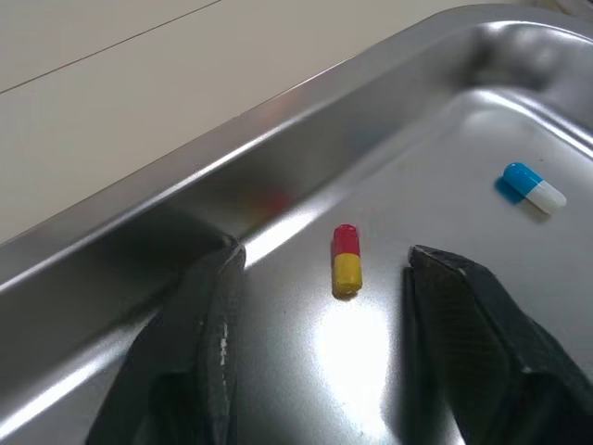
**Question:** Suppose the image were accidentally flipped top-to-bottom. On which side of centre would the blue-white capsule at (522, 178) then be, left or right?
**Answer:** Right.

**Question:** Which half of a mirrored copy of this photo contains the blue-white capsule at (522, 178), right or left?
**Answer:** Left.

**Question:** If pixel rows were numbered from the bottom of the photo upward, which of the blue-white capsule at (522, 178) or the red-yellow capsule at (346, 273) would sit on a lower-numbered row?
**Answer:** The red-yellow capsule.

